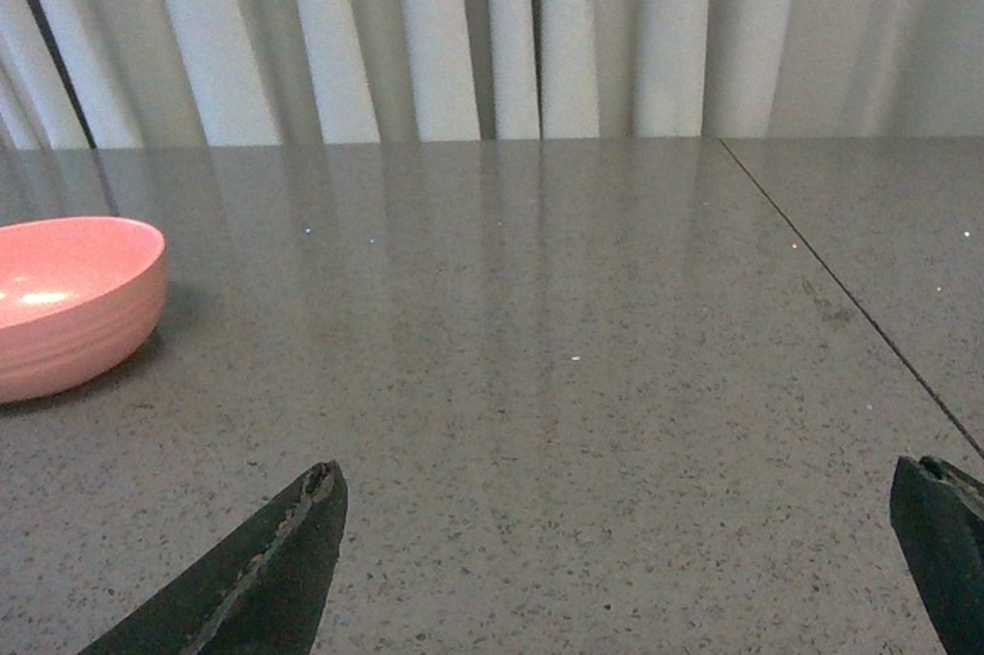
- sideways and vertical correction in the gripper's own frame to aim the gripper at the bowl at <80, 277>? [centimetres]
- It's 27.4 centimetres left and 9.9 centimetres down.
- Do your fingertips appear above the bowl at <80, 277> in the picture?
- No.
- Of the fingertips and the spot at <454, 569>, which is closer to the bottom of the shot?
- The spot at <454, 569> is closer to the bottom edge than the fingertips.
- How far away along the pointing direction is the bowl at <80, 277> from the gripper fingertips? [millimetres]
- About 268 millimetres along the axis.
